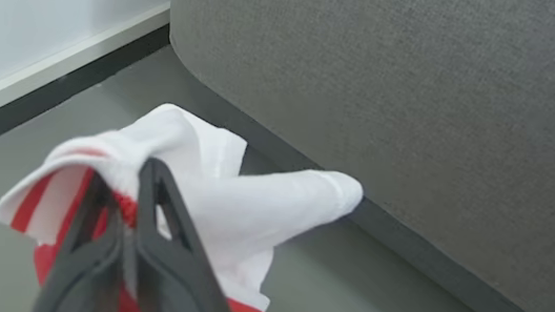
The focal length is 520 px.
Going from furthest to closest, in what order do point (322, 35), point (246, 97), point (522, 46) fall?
point (246, 97) > point (322, 35) > point (522, 46)

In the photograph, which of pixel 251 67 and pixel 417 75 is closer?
pixel 417 75

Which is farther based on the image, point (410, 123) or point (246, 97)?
point (246, 97)

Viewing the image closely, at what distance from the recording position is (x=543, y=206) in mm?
383

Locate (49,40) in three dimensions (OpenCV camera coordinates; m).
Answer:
(-0.246, -0.131, 0.522)

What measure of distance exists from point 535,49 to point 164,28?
17.50 inches

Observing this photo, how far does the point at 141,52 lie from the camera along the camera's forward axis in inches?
25.88

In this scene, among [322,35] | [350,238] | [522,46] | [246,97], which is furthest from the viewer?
[350,238]

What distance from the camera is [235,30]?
1.490 feet

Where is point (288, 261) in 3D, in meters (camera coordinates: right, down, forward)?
(0.010, 0.104, 0.526)

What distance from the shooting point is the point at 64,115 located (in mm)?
575

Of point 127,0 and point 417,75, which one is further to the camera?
point 127,0

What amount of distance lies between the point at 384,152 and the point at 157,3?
1.194 ft

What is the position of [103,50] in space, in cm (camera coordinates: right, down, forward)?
(-20.5, -12.9, 58.8)

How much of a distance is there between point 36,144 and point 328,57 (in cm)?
33.6

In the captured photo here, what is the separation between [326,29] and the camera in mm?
408

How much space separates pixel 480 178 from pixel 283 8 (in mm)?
187

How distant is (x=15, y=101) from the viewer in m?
0.52

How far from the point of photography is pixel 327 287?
52.1cm

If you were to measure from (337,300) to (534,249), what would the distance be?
0.582ft

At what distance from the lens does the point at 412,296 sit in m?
0.54

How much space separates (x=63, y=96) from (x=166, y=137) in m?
0.51

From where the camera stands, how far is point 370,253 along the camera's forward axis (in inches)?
22.03
